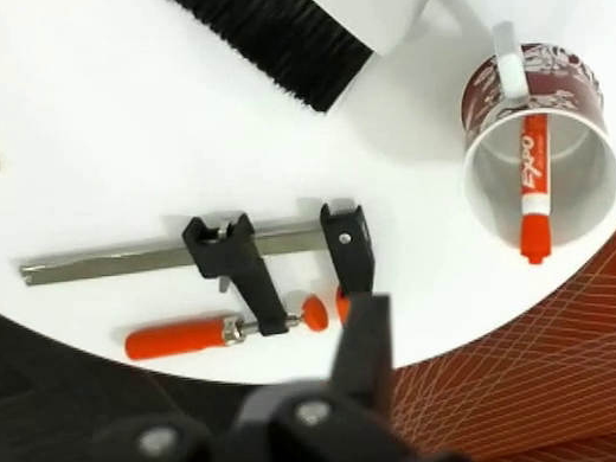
Looking through the camera, the orange marker located at column 533, row 167 is about 433 mm away.
The range from the camera to the round white table located at column 98, row 107 is 584 mm.
The Euclidean distance from the clamp located at column 250, row 278 to the red mug located at column 564, row 83 measures 261 mm.
Measured from the camera, the clamp located at column 250, row 278 is 623 mm away.
